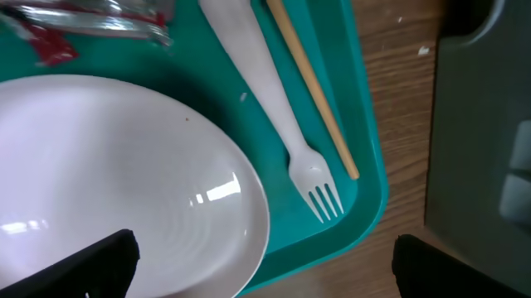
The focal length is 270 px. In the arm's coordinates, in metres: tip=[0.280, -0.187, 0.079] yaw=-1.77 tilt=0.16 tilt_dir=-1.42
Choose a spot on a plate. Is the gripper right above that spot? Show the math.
Plate: at (119, 162)
Going straight down, the gripper lands at: (247, 163)
Error right in the image: about -0.075 m
Error up in the image: about -0.002 m
Image right, in the arm's axes = (cos(yaw), sin(yaw)) = (cos(-1.77), sin(-1.77)) = (-0.198, -0.980)
Image up, in the arm's axes = (-sin(yaw), cos(yaw)) = (0.980, -0.198)
Move = error right * image right + error up * image up = -0.075 * (-0.198, -0.980) + (-0.002) * (0.980, -0.198) = (0.013, 0.074) m
Goal = tip + move = (0.280, -0.187) + (0.013, 0.074) = (0.293, -0.113) m
Length of the move = sqrt(0.013^2 + 0.074^2) = 0.075 m
Lined up (within 0.02 m)? 0.075 >= 0.02, so no
